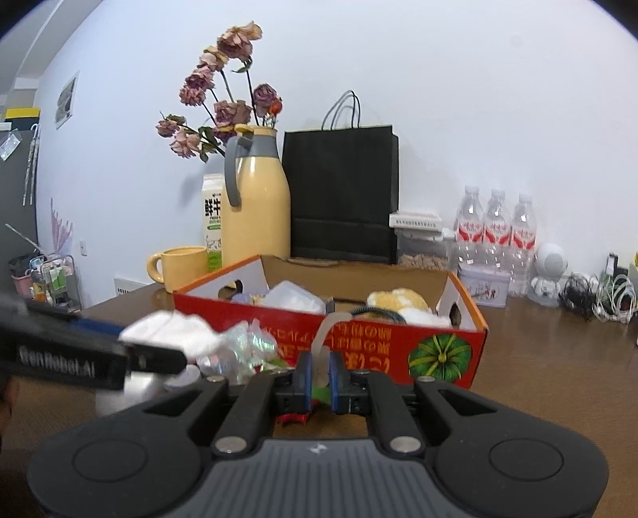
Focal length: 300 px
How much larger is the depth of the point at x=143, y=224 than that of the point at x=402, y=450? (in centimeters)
94.0 centimeters, approximately.

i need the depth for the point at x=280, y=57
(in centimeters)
Roughly 63.5 centimeters.

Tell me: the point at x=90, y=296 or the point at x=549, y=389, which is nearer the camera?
That's the point at x=549, y=389.

